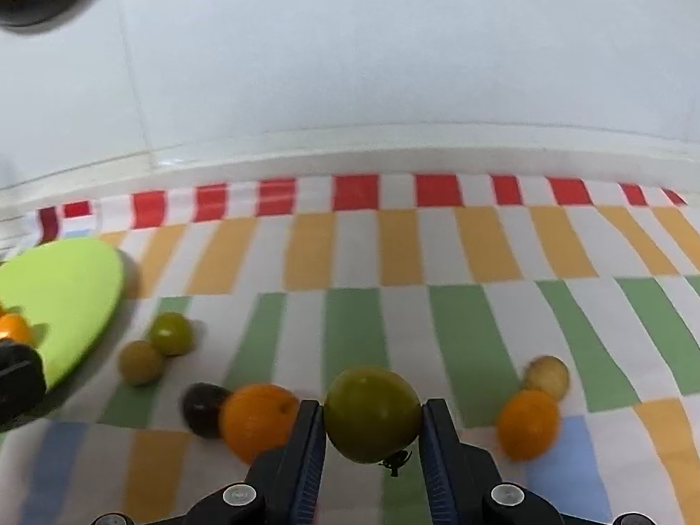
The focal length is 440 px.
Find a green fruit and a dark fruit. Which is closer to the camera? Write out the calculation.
Green fruit: at (371, 410), depth: about 10.6 cm
Dark fruit: at (201, 403), depth: about 19.6 cm
Depths: 10.6 < 19.6
Closer to the camera: green fruit
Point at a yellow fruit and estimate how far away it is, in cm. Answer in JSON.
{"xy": [548, 375], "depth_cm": 20.6}
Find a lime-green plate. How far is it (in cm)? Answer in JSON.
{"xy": [63, 285], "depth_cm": 30.8}
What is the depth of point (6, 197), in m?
0.383
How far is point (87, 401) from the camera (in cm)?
22.4
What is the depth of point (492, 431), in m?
0.208
